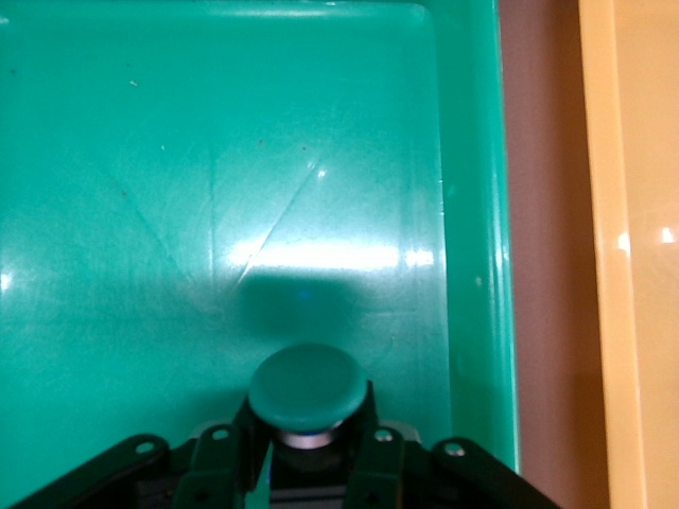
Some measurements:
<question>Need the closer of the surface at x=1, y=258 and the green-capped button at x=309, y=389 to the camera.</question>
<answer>green-capped button at x=309, y=389</answer>
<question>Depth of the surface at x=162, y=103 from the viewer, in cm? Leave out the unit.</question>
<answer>18.9</answer>
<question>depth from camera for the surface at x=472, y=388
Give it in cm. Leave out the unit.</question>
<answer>17.7</answer>
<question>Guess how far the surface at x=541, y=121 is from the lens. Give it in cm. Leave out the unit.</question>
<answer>19.6</answer>
